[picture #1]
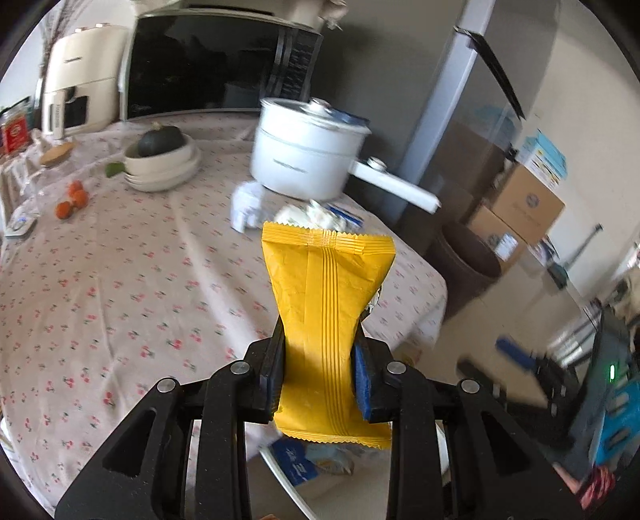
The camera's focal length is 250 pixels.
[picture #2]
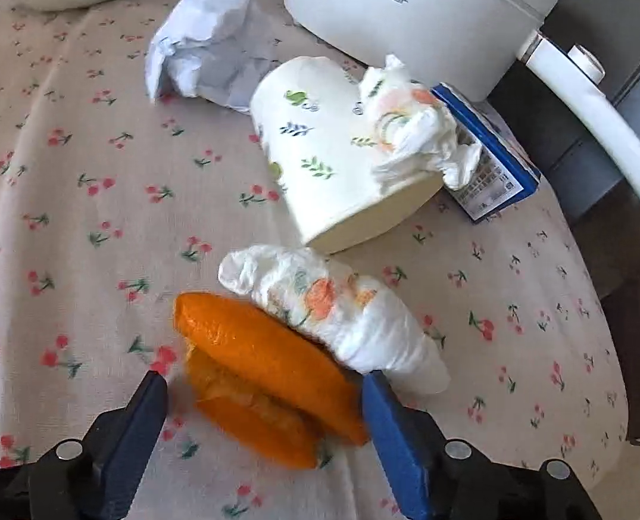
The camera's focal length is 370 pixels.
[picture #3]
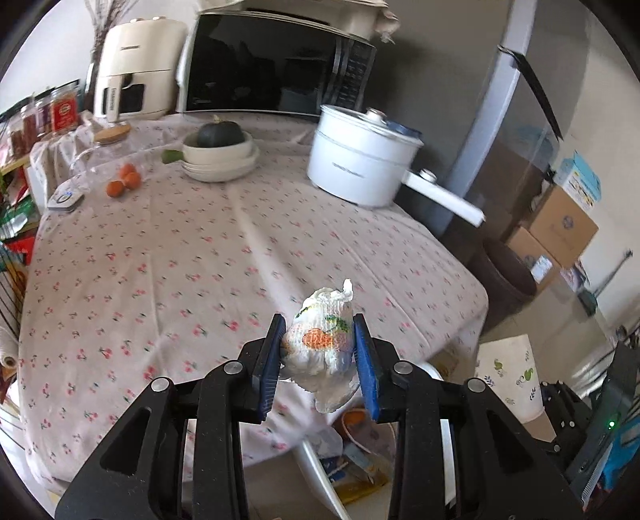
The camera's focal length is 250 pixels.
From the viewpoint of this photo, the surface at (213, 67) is 37 cm away.
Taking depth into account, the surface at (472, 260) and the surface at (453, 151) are 33 cm apart.
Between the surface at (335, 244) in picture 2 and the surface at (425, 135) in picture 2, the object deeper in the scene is the surface at (335, 244) in picture 2.
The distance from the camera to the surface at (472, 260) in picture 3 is 65 cm.
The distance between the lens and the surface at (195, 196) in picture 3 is 40 cm.
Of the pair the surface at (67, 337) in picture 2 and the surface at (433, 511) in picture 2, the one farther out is the surface at (67, 337) in picture 2.
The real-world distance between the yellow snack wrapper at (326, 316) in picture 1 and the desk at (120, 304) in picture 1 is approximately 28 cm.
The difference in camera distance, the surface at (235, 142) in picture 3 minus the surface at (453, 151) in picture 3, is -9 cm.
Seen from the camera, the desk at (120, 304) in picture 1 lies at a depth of 23 cm.
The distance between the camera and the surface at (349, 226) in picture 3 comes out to 44 cm.
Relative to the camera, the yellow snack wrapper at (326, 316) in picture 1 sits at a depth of 10 cm.
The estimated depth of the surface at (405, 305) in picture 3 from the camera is 32 cm.
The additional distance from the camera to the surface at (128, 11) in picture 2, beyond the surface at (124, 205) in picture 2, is 9 cm.
